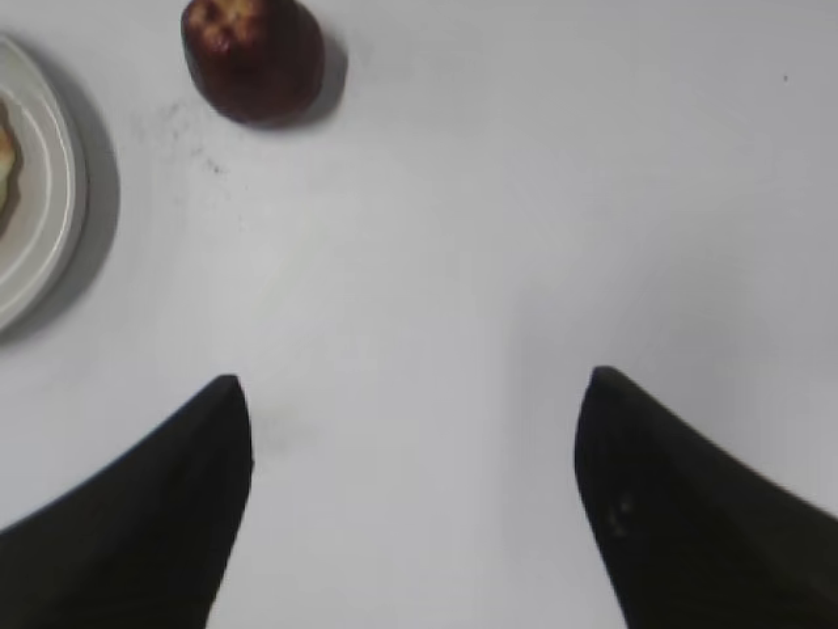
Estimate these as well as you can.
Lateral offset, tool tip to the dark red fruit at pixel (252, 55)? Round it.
0.07 m left.
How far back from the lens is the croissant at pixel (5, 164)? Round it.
0.36 m.
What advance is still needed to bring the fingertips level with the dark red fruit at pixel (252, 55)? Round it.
0.22 m.
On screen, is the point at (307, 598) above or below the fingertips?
Below.
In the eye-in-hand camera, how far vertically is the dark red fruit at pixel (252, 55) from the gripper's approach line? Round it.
0.05 m up.
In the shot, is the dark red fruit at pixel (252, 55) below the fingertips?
No.
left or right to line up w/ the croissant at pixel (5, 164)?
Left.
